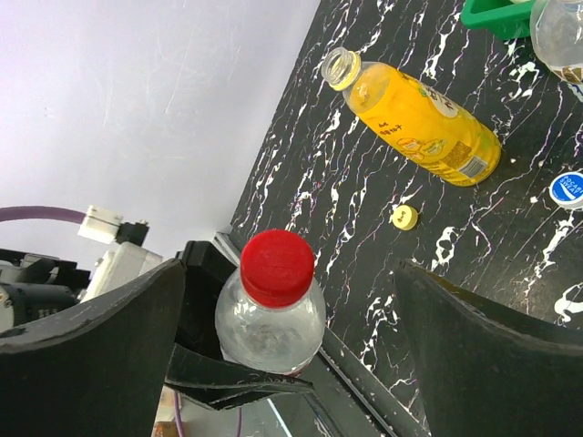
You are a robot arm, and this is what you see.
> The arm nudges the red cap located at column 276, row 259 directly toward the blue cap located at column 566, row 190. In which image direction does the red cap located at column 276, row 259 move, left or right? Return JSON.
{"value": "right"}
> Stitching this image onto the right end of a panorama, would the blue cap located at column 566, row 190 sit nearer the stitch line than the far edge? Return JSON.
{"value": "no"}
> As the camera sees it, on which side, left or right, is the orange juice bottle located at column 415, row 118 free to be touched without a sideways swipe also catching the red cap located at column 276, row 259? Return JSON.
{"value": "right"}
